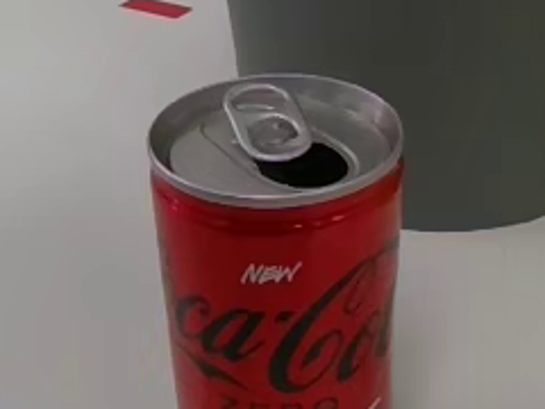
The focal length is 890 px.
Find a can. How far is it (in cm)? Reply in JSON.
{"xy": [275, 230], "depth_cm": 16.2}
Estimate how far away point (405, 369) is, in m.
0.267
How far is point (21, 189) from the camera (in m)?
0.360
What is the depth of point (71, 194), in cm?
35.6
